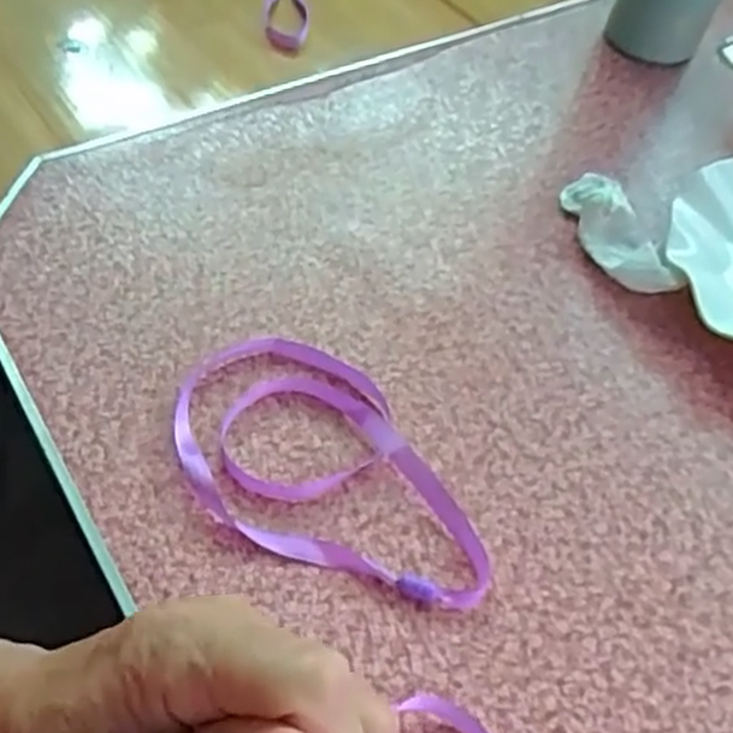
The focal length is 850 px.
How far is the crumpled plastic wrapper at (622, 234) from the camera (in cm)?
48.5
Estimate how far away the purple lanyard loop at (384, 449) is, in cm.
37.5
